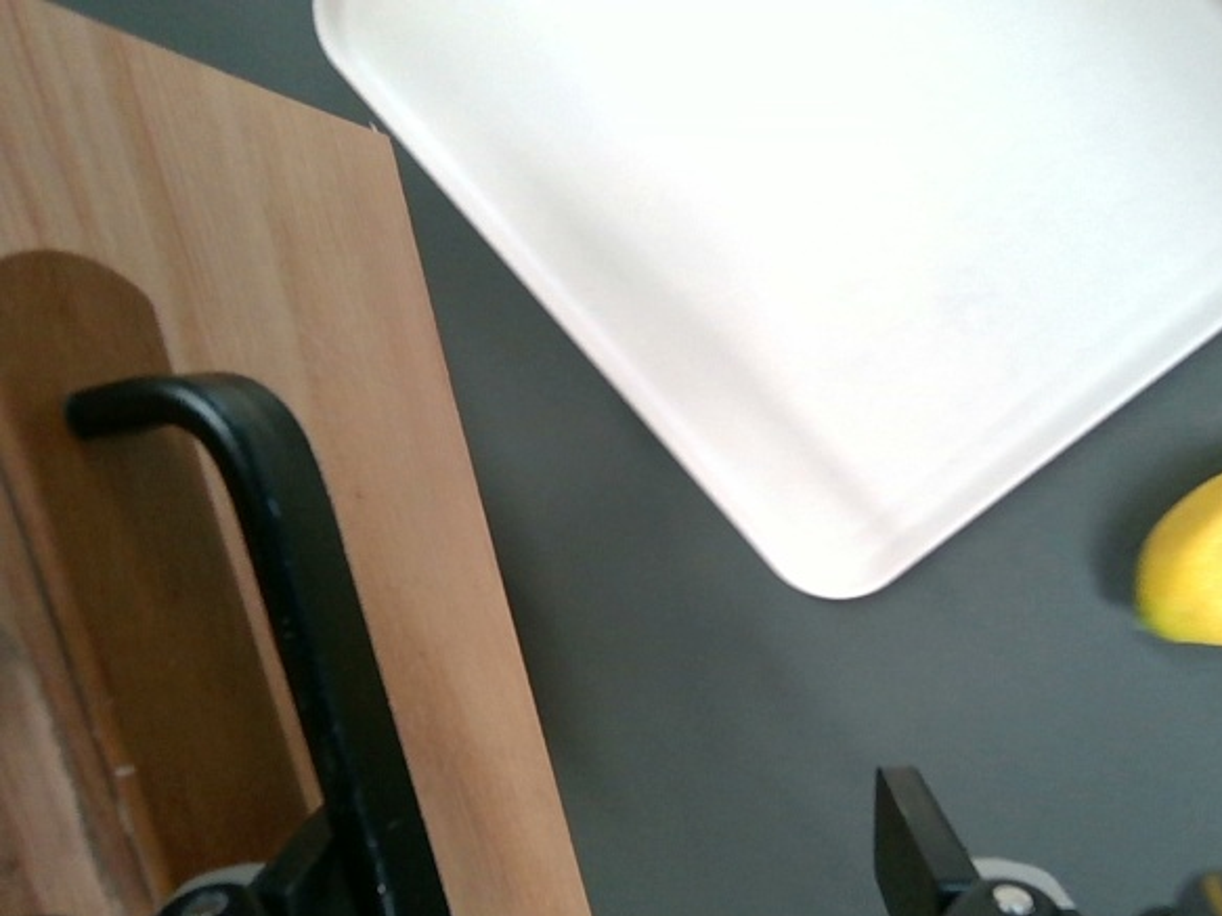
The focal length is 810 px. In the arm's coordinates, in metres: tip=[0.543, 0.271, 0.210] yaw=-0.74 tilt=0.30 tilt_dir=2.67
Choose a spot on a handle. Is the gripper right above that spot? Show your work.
Handle: at (317, 608)
Where the gripper would land: (805, 520)
Gap right in the picture: about -0.025 m
Gap up in the picture: about 0.049 m, after correcting for the viewing angle (in raw pixels, the point is below the landing spot)
Picture right, in the arm's axes = (cos(yaw), sin(yaw)) = (cos(-0.74), sin(-0.74)) = (0.738, -0.674)
Picture up, in the arm's axes = (-sin(yaw), cos(yaw)) = (0.674, 0.738)
Move = gap right * picture right + gap up * picture up = -0.025 * (0.738, -0.674) + 0.049 * (0.674, 0.738) = (0.015, 0.053) m
New position = tip + move = (0.543, 0.271) + (0.015, 0.053) = (0.558, 0.324) m
Length of the move = sqrt(0.015^2 + 0.053^2) = 0.055 m
Lined up (within 0.02 m)? 0.055 >= 0.02, so no
